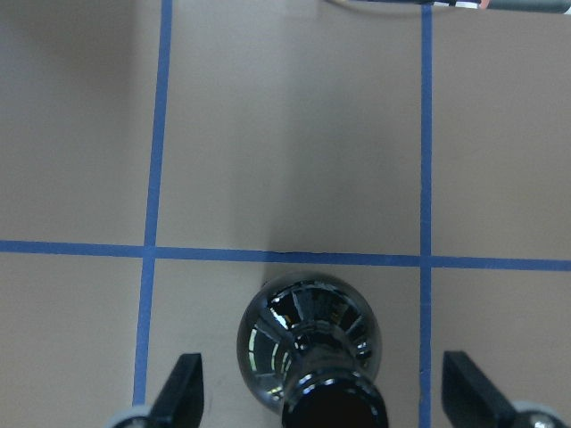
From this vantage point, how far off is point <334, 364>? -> 13 centimetres
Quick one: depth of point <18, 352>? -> 34 centimetres
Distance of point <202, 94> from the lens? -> 37 centimetres
